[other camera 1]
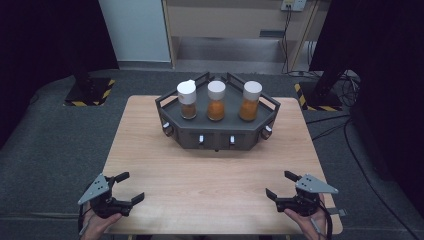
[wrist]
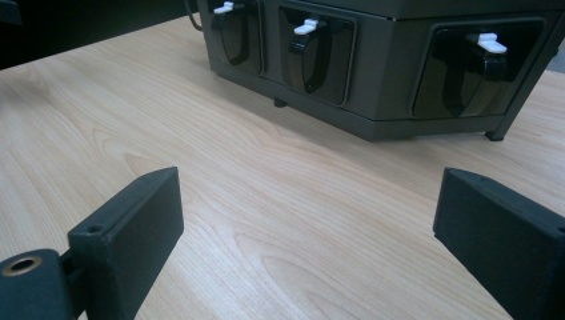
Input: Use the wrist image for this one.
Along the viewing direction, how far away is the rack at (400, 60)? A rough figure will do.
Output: 24 cm
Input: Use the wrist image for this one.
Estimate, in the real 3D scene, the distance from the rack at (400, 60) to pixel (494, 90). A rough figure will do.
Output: 8 cm
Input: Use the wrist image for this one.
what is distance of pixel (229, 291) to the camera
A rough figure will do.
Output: 20 cm
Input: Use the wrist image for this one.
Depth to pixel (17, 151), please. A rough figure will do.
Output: 32 cm
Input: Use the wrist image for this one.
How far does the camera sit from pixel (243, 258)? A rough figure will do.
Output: 21 cm
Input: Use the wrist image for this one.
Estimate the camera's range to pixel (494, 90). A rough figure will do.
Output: 23 cm
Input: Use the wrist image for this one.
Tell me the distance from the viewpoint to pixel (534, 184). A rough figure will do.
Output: 26 cm
